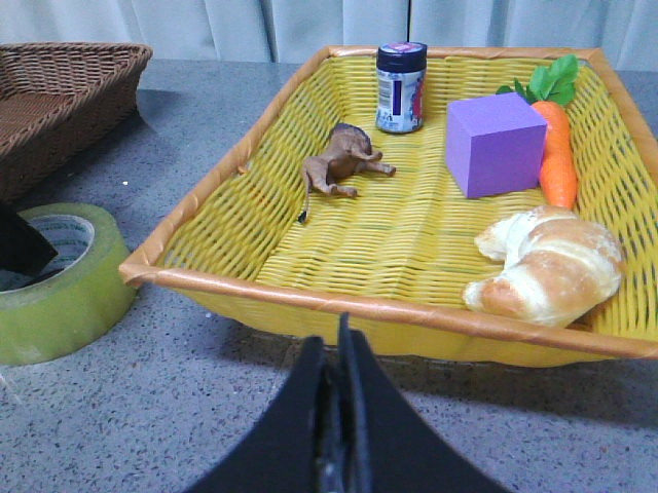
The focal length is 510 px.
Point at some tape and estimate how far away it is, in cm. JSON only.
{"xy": [51, 317], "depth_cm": 30.7}
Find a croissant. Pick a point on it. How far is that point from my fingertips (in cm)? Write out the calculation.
Where the fingertips would meet: at (338, 373), depth ~ 11.7 cm
Croissant: at (562, 259), depth ~ 27.5 cm
Ahead = object depth - fingertip depth = 27.5 - 11.7 = 15.8 cm
Right of the fingertips ~ 12.5 cm
Down from the fingertips ~ -1.9 cm
Total distance = sqrt(ahead**2 + right**2 + down**2) = sqrt(15.8**2 + 12.5**2 + (-1.9)**2) = 20.2 cm
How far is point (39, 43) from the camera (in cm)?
63.3
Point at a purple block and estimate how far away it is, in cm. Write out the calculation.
Position in the image: (497, 133)
Edges: (445, 152), (544, 137)
Apparent size = sqrt((544 - 445)**2 + (152 - 137)**2) = 100 px
Physical size ~ 8.2 cm
Distance = focal length * physical size / apparent size = 510 * 8.2 / 100 = 41.8 cm
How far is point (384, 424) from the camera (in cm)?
7.6
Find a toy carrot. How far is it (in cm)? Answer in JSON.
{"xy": [549, 91], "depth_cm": 47.6}
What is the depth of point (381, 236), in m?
0.383
